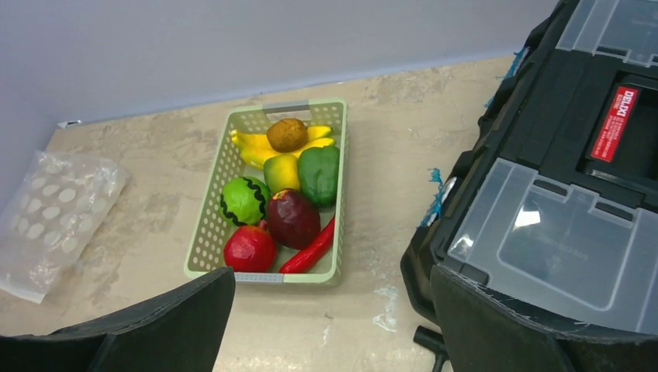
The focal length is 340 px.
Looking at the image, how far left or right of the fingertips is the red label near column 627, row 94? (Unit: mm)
268 millimetres to the right
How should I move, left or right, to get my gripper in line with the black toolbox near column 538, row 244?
right
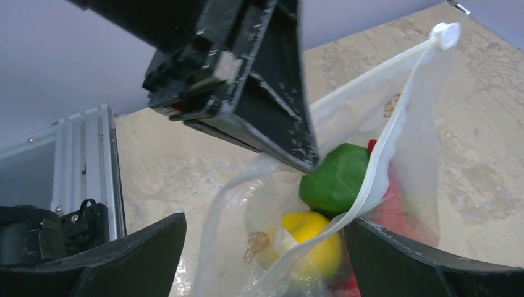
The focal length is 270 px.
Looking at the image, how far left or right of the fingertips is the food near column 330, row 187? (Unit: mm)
58 millimetres to the right
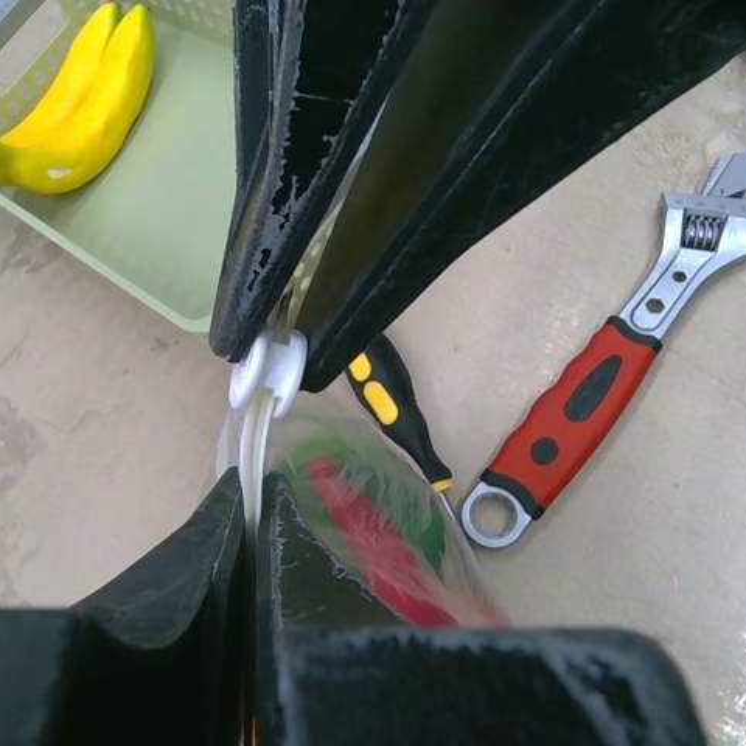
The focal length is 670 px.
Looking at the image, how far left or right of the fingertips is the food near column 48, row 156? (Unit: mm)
155 millimetres to the left
